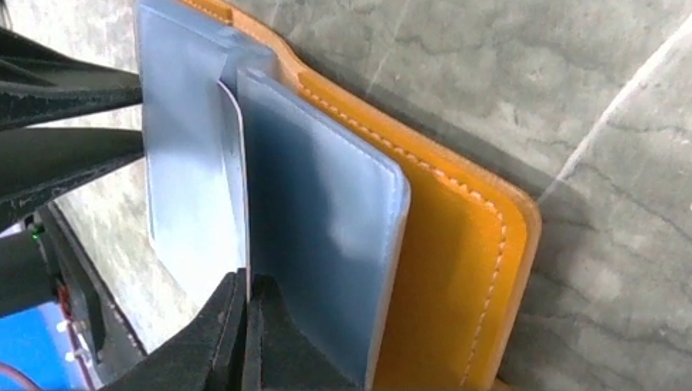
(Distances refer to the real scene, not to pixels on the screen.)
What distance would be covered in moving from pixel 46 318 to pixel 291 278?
2.220ft

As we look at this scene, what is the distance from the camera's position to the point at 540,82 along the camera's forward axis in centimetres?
9.3

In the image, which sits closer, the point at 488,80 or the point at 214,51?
the point at 488,80

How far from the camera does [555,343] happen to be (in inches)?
4.07

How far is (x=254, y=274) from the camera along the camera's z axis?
147 mm

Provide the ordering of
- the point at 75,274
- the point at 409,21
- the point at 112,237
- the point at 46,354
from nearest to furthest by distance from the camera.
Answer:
the point at 409,21, the point at 112,237, the point at 75,274, the point at 46,354

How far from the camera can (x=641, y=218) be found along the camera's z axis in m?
0.09

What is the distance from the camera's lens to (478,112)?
0.10m

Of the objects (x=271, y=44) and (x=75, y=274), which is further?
(x=75, y=274)

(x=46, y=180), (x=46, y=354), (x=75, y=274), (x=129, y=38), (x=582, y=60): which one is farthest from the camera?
(x=46, y=354)

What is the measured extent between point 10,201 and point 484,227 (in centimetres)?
14.3

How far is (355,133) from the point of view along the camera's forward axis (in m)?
0.12

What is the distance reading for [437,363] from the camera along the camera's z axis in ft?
0.36

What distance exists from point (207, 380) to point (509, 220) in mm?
48

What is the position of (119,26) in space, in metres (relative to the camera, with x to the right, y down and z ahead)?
(-0.088, -0.066, 0.233)

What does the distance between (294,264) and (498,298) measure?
0.165 feet

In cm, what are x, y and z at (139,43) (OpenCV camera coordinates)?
(-6.3, -4.7, 18.4)

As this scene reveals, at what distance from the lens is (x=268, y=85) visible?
12.9 centimetres

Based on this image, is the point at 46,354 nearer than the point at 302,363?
No

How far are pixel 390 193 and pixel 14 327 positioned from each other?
28.79 inches

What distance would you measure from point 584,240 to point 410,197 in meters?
0.03

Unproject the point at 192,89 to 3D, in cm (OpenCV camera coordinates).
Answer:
(-4.2, -2.9, 16.3)

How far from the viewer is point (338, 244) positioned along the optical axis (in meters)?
0.12
